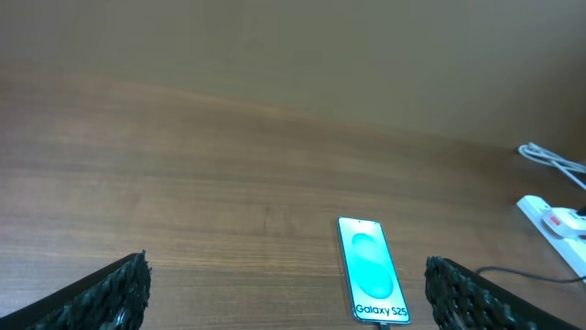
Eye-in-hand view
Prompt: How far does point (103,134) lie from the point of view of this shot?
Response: 17.7 inches or so.

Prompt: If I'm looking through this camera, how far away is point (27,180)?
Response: It's roughly 14.1 inches from the lens.

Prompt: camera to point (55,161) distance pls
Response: It's roughly 15.2 inches from the lens.

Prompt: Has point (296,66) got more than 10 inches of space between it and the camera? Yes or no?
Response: Yes

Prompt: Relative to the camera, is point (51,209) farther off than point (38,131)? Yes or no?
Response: No

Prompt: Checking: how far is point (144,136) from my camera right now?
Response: Looks like 18.5 inches.

